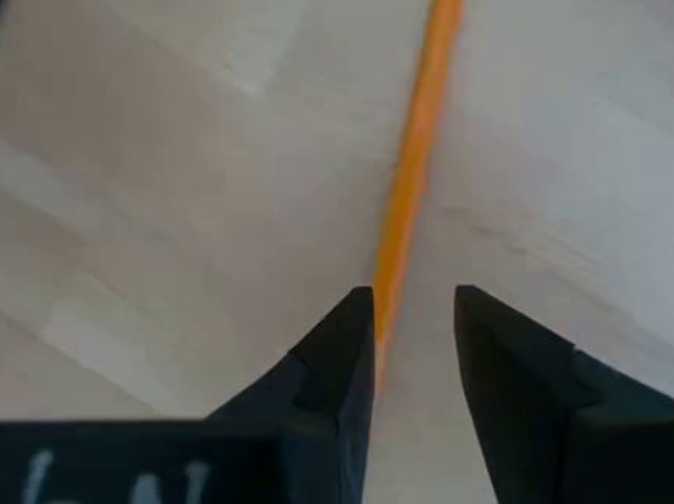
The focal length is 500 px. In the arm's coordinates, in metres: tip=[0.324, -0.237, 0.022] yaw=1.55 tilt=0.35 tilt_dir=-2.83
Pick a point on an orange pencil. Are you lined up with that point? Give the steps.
Orange pencil: pixel (446, 5)
Where the gripper would land: (419, 291)
Gap right in the image: about 0.007 m
Gap up in the image: about 0.076 m
Image right, in the arm's axes = (cos(yaw), sin(yaw)) = (cos(1.55), sin(1.55)) = (0.021, 1.000)
Image up, in the arm's axes = (-sin(yaw), cos(yaw)) = (-1.000, 0.021)
Move = gap right * image right + gap up * image up = 0.007 * (0.021, 1.000) + 0.076 * (-1.000, 0.021) = (-0.076, 0.009) m
New position = tip + move = (0.324, -0.237) + (-0.076, 0.009) = (0.248, -0.228) m
Distance to move = sqrt((-0.076)^2 + 0.009^2) = 0.077 m
Lined up (within 0.02 m)? 0.077 >= 0.02, so no
